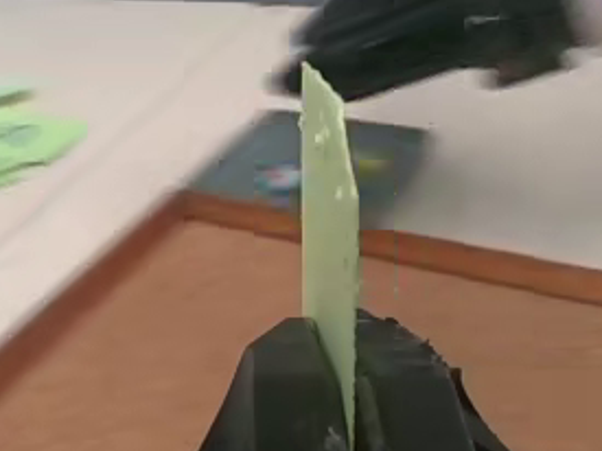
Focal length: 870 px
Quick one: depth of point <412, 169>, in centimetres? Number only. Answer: 39.0
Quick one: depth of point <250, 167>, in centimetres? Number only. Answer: 40.7
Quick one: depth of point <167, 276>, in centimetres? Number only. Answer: 32.4
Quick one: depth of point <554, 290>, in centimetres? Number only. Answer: 29.6
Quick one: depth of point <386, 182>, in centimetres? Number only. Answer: 38.2
